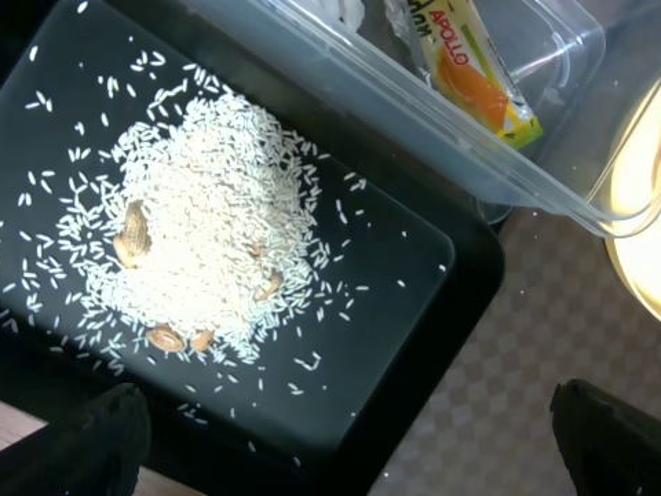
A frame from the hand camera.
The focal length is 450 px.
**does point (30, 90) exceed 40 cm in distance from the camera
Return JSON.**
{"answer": false}

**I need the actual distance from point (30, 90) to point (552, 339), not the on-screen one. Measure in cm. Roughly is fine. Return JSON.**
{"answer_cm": 32}

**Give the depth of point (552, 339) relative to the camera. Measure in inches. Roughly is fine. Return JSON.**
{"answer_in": 11}

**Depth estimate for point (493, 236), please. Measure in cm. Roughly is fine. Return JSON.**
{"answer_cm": 23}

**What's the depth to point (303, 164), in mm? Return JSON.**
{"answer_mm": 246}

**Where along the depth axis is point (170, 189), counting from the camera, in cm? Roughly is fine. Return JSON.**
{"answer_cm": 24}

